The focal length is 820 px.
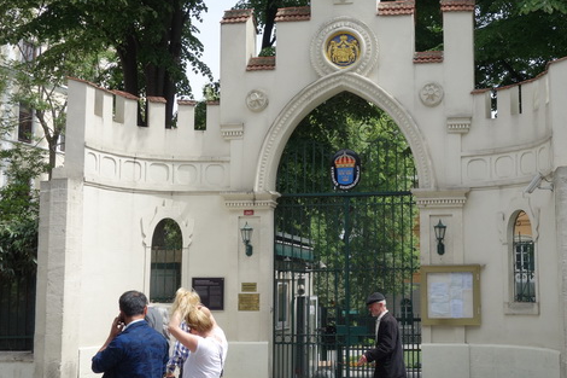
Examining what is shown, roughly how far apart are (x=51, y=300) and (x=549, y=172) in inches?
325

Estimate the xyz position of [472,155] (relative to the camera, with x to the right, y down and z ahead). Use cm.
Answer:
(334, -60, 1433)

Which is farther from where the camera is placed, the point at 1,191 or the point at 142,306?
the point at 1,191

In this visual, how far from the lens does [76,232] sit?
13772mm

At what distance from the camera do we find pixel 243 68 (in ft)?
50.9

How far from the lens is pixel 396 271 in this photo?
572 inches

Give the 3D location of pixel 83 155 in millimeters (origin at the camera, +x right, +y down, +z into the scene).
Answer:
(-3339, -566, 14103)

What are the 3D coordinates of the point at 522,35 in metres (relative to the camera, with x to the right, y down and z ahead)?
(5.15, -3.30, 17.35)

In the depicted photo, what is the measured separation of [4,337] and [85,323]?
1484mm

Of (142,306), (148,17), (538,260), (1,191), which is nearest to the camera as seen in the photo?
(142,306)

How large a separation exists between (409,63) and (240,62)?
3.18 metres

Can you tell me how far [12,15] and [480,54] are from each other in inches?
510

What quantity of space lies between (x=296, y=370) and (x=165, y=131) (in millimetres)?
5051

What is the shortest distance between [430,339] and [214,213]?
457cm

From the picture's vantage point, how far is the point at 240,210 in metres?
15.2

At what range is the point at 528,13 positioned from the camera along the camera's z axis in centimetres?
1672

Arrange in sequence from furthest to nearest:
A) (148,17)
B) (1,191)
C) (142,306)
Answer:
(1,191), (148,17), (142,306)

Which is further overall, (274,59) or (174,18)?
(174,18)

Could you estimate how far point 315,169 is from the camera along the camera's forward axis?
15.7 m

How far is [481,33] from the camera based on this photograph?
701 inches

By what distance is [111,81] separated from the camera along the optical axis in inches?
945

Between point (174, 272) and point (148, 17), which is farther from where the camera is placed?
point (148, 17)

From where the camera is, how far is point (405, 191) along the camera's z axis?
1468 centimetres
